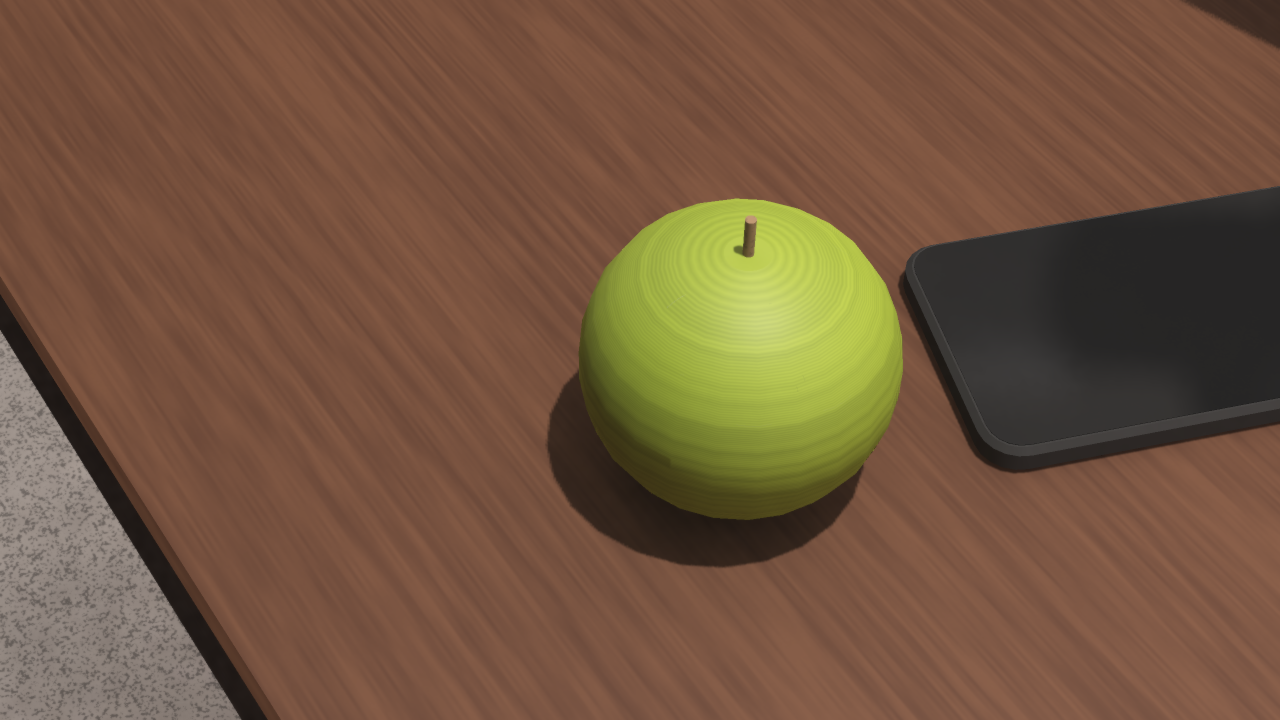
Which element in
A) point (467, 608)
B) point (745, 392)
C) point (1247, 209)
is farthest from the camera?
point (1247, 209)

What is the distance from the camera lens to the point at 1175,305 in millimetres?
536

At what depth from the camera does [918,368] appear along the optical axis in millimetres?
532

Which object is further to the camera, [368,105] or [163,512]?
[368,105]

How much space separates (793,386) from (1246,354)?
0.136 m

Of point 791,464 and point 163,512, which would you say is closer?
point 791,464

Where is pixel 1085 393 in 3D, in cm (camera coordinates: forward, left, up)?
(51.7, -10.6, -0.8)

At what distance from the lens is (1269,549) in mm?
497

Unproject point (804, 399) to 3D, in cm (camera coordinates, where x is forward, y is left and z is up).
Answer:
(45.5, -3.5, -0.8)

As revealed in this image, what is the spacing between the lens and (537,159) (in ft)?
1.901

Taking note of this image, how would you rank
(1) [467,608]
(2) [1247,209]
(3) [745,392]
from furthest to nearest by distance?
1. (2) [1247,209]
2. (1) [467,608]
3. (3) [745,392]

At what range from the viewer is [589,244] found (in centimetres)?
55.9

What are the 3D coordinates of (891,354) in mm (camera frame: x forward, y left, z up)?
(471, -55, 1)

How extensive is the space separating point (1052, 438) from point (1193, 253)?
2.97 inches

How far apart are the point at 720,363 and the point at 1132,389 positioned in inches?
4.72

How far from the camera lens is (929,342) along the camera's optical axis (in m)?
0.534

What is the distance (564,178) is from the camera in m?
0.575

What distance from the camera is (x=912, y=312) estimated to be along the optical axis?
545 mm

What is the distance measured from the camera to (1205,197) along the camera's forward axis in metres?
0.574

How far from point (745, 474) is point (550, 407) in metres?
0.075

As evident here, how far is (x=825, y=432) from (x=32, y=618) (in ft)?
2.788
